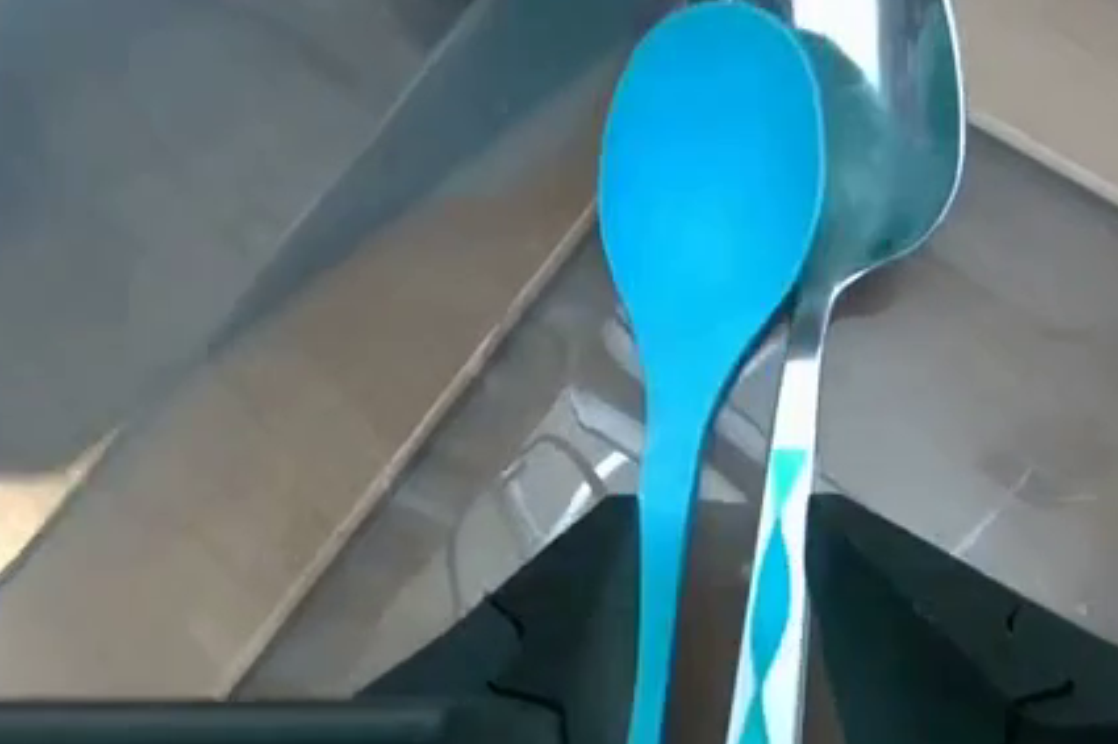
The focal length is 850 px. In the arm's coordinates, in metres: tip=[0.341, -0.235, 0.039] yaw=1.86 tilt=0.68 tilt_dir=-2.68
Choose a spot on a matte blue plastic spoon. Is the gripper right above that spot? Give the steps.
Matte blue plastic spoon: pixel (714, 161)
Going straight down, the gripper lands at: (727, 548)
Offset right in the image ~ 0.001 m
Offset up in the image ~ 0.056 m
Image right, in the arm's axes = (cos(yaw), sin(yaw)) = (cos(1.86), sin(1.86)) = (-0.285, 0.958)
Image up, in the arm's axes = (-sin(yaw), cos(yaw)) = (-0.958, -0.285)
Move = offset right * image right + offset up * image up = 0.001 * (-0.285, 0.958) + 0.056 * (-0.958, -0.285) = (-0.054, -0.015) m
New position = tip + move = (0.341, -0.235) + (-0.054, -0.015) = (0.287, -0.250) m
Length of the move = sqrt((-0.054)**2 + (-0.015)**2) = 0.056 m
Lined up (within 0.02 m)? 0.056 >= 0.02, so no
